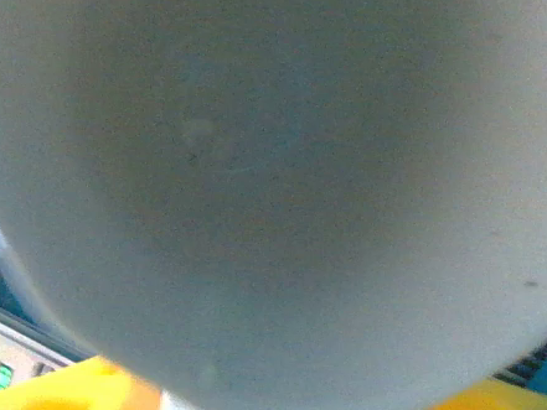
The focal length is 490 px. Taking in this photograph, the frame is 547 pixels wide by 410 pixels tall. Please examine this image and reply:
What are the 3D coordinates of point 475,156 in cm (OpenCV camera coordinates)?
(2.7, -0.6, 6.5)

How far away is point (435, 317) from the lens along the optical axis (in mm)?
63

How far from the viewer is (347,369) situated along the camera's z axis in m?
0.062

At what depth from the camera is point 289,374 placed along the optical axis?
6.3 centimetres

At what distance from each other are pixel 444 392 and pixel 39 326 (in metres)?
0.852

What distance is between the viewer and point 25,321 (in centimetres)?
78.3

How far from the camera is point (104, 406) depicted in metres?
0.066

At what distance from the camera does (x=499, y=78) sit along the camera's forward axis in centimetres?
6.2

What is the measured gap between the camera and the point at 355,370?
6.2 cm

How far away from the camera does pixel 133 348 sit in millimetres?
62

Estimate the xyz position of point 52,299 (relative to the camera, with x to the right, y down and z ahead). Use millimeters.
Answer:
(-28, 12, 61)

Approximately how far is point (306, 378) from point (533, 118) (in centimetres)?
4.3

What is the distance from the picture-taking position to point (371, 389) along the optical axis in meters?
0.060

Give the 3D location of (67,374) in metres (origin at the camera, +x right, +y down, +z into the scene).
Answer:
(-0.032, 0.027, 0.075)
